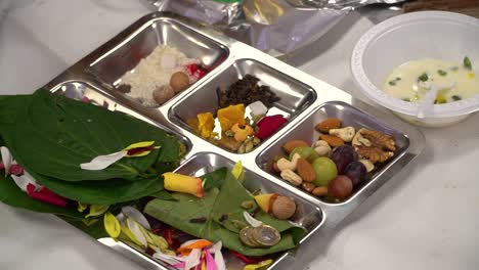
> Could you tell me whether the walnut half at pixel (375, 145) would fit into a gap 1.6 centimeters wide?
No.
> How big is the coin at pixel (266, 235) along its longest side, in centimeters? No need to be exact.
2 centimeters.
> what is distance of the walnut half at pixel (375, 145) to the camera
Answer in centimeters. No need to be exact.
93 centimeters.
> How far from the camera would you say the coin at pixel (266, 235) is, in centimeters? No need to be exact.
85 centimeters.
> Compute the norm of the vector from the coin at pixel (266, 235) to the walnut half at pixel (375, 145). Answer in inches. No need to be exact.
5 inches.
